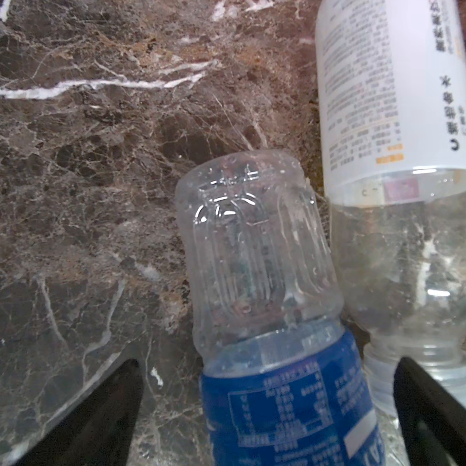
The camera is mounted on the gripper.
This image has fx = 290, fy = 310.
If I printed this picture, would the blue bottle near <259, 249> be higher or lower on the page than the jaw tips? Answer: higher
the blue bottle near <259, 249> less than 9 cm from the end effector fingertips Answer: yes
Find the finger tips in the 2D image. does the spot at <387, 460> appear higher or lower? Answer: lower
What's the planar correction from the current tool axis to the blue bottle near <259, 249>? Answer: left 0.1 cm, up 2.8 cm
